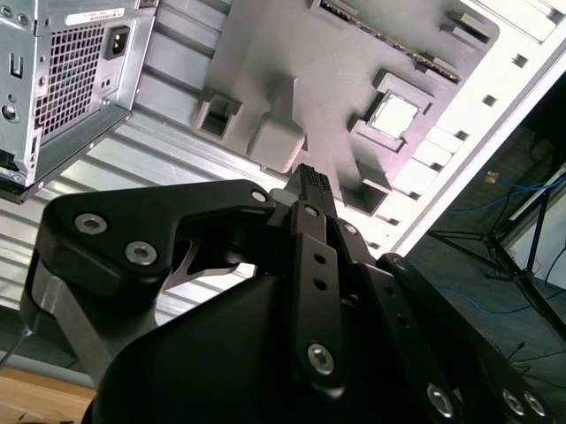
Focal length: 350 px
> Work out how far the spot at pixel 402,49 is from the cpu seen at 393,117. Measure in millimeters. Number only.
60
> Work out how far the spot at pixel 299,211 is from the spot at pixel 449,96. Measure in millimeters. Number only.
280
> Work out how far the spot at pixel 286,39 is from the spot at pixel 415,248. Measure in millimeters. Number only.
1351
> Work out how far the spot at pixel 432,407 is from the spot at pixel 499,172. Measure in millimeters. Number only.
1486
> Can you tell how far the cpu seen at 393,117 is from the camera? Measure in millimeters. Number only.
328
